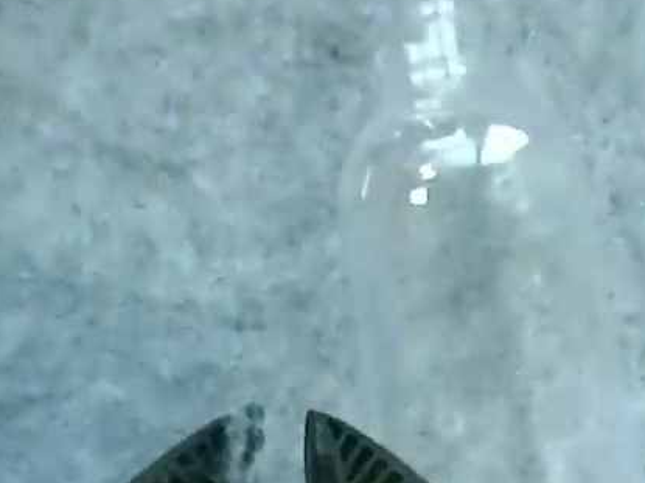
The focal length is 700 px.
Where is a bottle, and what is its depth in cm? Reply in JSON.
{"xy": [481, 261], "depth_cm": 14.0}
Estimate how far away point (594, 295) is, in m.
0.142
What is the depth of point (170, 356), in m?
0.131
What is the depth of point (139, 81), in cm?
13.5
